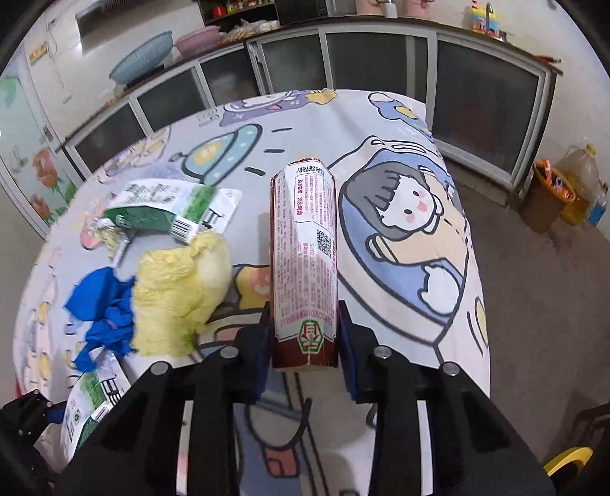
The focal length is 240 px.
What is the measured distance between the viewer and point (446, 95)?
69.5 centimetres

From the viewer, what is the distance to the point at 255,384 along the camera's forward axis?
64 mm

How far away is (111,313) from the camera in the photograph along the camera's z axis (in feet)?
0.47

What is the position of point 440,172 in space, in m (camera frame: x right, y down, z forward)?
(0.163, -0.092, 0.239)

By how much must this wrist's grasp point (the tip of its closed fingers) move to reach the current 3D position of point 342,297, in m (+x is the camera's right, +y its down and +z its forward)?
(0.024, -0.003, 0.027)

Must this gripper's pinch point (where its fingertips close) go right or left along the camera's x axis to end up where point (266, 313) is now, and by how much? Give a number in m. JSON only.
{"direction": "left", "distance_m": 0.019}

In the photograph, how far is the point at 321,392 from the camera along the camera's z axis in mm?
123

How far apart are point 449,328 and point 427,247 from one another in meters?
0.07

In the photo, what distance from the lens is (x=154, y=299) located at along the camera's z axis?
0.16 m

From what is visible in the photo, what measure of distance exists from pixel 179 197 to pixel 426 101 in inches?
41.57

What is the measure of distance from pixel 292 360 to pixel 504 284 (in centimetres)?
91.4

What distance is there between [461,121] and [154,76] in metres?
1.67

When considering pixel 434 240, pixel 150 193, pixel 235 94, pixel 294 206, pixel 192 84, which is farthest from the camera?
pixel 235 94

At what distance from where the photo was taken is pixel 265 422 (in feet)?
0.38

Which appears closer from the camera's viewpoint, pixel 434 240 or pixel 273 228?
pixel 273 228

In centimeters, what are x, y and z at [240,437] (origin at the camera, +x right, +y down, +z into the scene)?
(-4.2, 12.2, 11.0)

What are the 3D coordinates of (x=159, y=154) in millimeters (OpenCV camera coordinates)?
(-293, -188, 378)

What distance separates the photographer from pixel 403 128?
0.29 meters

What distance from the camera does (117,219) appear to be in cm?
19.1

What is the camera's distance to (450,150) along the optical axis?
868mm

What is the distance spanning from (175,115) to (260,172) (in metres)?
1.42

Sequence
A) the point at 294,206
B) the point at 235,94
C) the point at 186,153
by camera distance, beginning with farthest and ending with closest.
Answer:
the point at 235,94, the point at 186,153, the point at 294,206

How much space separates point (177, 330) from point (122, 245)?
0.15 m

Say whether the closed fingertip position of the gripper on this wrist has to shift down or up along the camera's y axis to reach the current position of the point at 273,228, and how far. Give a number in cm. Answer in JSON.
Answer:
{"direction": "up", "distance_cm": 4.6}

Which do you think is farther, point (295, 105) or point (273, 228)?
point (295, 105)

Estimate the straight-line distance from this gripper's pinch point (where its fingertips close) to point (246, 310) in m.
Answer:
0.06

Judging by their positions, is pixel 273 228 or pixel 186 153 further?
pixel 186 153
